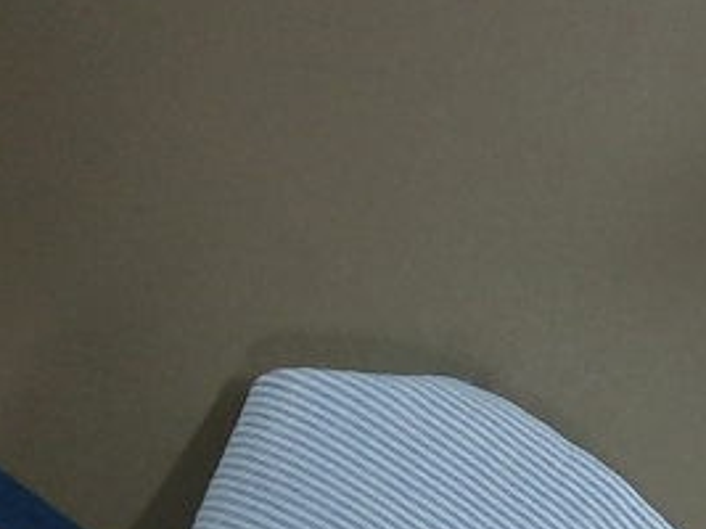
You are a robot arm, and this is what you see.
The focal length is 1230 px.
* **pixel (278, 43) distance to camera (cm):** 29.9
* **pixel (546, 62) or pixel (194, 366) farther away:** pixel (546, 62)
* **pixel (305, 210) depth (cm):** 29.4
